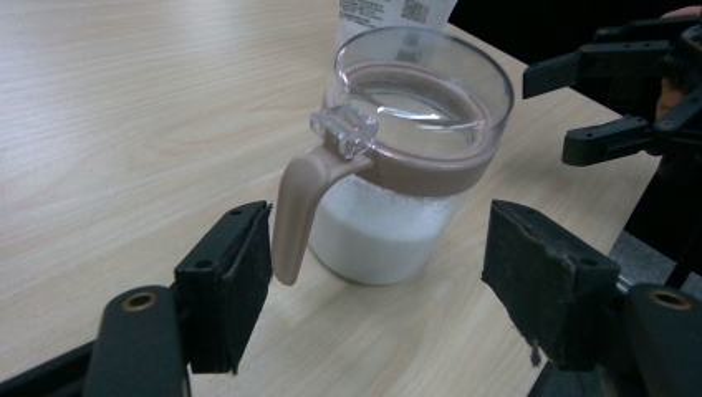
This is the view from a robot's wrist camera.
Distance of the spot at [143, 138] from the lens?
242 millimetres
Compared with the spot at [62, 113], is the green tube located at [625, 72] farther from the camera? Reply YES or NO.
I don't see a green tube.
